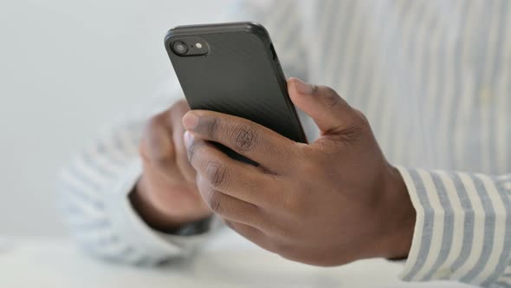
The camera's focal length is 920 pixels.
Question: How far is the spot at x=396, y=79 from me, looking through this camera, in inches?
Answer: 37.1 inches, roughly.

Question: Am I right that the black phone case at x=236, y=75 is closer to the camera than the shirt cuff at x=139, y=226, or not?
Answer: yep

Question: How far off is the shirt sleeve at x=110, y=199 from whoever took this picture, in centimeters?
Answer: The camera is 83.2 centimeters from the shirt sleeve at x=110, y=199.

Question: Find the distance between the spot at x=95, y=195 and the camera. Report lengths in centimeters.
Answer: That's 87.4 centimeters.

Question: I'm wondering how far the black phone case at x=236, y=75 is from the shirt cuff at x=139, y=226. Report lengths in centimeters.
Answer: 26.2 centimeters

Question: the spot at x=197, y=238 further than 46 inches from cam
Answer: nope

